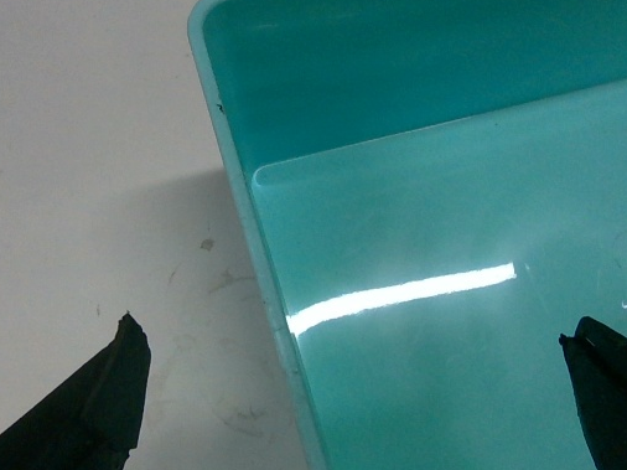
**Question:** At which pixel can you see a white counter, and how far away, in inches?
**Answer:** (47, 145), 9.0 inches

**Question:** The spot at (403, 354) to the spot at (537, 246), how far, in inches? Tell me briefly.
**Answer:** Somewhere around 3.1 inches.

